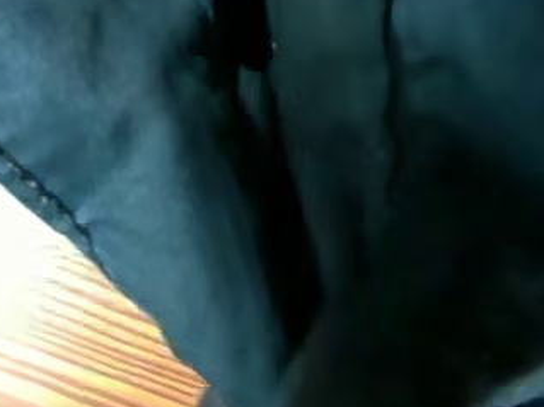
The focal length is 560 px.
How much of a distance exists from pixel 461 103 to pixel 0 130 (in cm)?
18.5

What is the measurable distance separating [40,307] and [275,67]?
0.508ft

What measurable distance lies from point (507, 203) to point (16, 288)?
0.738 ft

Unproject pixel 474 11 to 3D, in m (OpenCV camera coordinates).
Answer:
(0.084, -0.079, 0.223)

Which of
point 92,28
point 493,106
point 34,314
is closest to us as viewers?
point 92,28

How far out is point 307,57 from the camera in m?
0.228

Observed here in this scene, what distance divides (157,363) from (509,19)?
0.226 metres

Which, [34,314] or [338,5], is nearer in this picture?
[338,5]

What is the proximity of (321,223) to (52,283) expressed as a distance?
0.417 ft

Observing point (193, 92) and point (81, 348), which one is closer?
point (193, 92)

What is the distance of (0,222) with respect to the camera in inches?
9.70

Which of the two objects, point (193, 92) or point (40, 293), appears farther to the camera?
point (40, 293)

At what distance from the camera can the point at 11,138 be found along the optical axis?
21.2 centimetres

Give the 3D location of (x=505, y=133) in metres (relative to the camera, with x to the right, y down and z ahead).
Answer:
(0.102, -0.031, 0.236)

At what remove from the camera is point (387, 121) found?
0.781 ft

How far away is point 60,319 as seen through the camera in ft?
0.872

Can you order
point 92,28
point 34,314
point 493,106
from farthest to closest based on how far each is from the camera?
1. point 34,314
2. point 493,106
3. point 92,28

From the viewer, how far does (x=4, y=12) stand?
203 mm

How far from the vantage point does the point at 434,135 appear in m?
0.239

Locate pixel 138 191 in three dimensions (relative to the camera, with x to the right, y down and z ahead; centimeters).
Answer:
(-5.0, -0.4, 21.4)

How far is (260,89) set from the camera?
0.231 m

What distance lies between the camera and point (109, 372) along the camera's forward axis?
278 mm

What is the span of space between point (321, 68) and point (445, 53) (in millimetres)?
53
